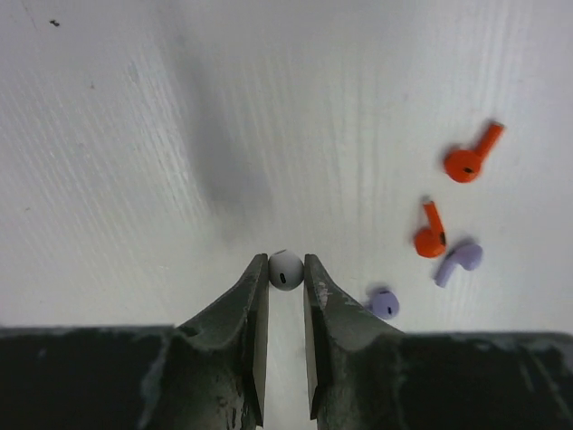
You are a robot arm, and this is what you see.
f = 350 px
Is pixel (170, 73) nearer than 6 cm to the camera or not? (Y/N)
N.
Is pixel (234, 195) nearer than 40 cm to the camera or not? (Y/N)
Y.
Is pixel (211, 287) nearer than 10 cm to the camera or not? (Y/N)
N.
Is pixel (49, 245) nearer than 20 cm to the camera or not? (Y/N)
Y.
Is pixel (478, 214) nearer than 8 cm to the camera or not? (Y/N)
N.
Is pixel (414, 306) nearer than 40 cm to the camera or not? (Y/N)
Y.
